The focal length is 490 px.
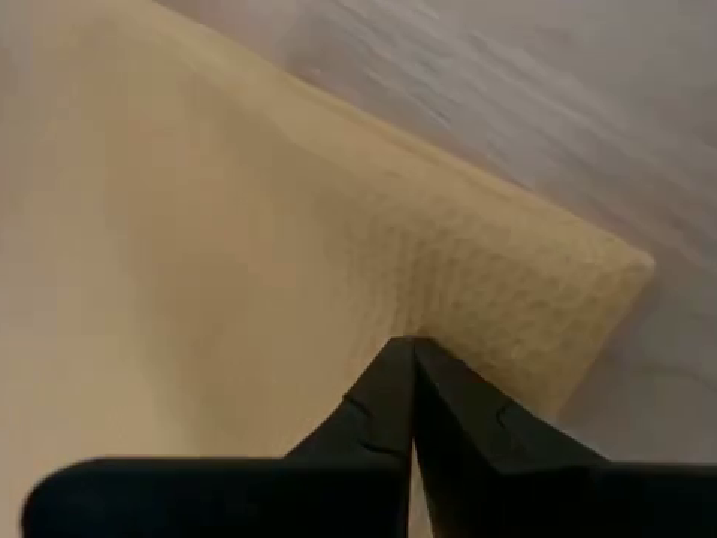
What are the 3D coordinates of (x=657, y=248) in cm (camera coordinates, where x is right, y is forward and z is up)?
(5.5, 8.8, 0.4)

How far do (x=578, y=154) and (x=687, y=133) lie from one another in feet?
0.058

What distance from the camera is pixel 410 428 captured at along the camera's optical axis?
2.61 inches

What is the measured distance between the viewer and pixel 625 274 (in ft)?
0.295

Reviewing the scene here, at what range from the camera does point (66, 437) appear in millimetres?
195

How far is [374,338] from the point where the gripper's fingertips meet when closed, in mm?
13

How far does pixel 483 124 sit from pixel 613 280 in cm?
4.0

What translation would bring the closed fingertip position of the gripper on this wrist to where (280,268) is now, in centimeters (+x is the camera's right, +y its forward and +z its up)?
(-3.4, 2.1, 1.9)

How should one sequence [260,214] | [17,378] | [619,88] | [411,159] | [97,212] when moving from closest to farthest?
[619,88] < [411,159] < [260,214] < [97,212] < [17,378]

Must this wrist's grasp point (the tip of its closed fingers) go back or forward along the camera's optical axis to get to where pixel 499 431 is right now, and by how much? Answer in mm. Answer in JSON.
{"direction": "back", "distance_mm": 45}

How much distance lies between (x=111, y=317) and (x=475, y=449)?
5.88 inches

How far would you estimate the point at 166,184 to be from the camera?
148mm

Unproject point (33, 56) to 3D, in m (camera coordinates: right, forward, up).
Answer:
(-0.116, 0.174, 0.076)

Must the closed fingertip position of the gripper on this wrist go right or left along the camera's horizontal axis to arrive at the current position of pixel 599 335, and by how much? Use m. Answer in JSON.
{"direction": "right", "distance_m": 0.035}

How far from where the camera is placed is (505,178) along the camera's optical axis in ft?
0.326

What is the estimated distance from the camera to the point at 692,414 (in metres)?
0.089

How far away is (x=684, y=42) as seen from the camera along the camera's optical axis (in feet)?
0.266

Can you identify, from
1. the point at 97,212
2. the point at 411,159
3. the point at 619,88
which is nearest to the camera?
the point at 619,88

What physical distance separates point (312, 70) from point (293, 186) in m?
0.028

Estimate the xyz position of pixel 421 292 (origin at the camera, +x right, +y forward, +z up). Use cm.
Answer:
(1.5, 11.0, -0.5)

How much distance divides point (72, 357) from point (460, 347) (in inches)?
6.10

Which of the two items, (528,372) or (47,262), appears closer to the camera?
(528,372)

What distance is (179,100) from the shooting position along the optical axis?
0.141m

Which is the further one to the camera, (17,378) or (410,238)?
(17,378)

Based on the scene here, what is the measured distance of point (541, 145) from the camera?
9.5cm

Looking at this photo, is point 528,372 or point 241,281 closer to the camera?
point 528,372

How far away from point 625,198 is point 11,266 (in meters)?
0.223
